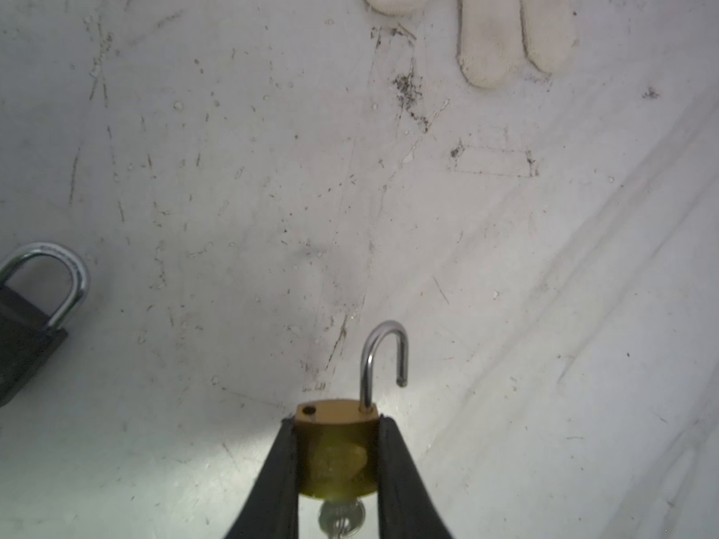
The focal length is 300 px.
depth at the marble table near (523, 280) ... 16.2 centimeters.
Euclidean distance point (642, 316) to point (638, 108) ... 11.4 centimeters.
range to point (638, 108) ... 18.8 centimeters.
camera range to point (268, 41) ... 12.6 centimeters.
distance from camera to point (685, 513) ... 19.4 centimeters.
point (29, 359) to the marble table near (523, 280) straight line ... 20.6 centimeters.
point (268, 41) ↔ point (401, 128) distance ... 6.7 centimeters.
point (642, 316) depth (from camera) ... 18.6 centimeters.
